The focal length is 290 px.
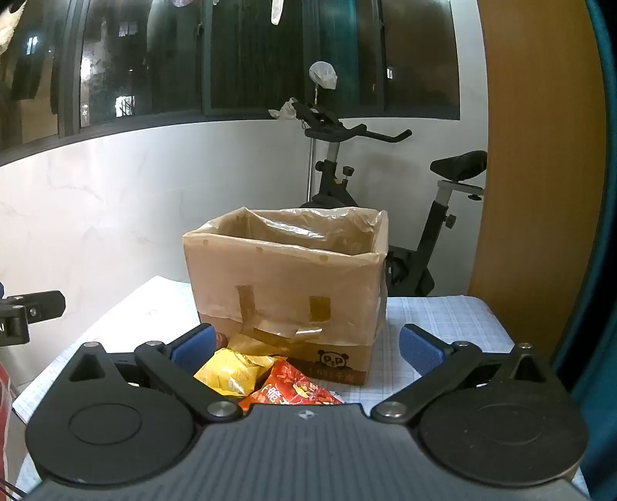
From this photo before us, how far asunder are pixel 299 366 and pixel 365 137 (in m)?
1.358

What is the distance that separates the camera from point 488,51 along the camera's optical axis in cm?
44.3

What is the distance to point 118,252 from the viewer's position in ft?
3.569

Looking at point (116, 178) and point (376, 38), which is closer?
point (116, 178)

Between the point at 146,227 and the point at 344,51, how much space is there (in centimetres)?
163.0

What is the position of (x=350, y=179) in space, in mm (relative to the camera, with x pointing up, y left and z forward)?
(451, -248, 1635)

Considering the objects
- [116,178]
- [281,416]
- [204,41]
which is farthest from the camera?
[204,41]

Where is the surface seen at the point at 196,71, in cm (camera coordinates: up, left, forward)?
(101.9, 61.4, 126.2)

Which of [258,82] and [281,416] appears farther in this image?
[258,82]

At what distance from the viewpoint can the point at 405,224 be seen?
4.697ft

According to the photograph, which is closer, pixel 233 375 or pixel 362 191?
pixel 233 375

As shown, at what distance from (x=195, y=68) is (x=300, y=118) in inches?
26.94

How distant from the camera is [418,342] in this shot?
0.102m

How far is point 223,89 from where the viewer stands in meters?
1.380

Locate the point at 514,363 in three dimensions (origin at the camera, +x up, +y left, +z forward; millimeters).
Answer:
(-32, -61, 65)

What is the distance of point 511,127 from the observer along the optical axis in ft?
1.565

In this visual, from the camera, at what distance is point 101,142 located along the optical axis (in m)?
0.918

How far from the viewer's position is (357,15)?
4.524ft

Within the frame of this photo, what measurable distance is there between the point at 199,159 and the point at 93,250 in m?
0.662

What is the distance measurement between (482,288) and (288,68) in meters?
1.744

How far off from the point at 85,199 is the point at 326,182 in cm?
113.2

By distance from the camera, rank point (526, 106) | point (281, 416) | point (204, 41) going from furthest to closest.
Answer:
1. point (204, 41)
2. point (526, 106)
3. point (281, 416)

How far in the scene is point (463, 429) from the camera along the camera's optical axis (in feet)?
0.143
